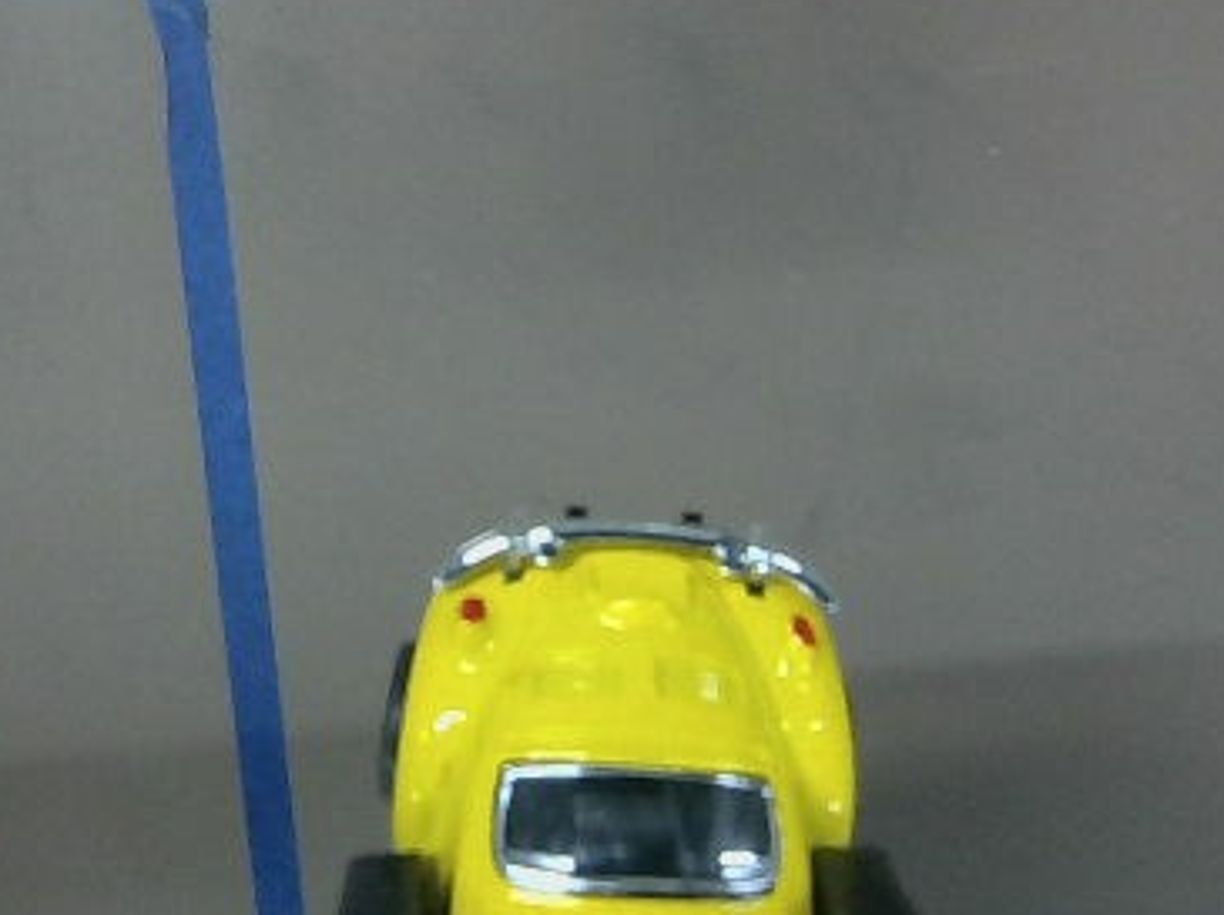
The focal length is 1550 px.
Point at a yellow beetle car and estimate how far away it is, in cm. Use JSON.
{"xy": [615, 742], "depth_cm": 15.5}
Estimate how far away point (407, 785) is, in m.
0.17
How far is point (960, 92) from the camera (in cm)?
29.5
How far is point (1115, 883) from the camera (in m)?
0.32
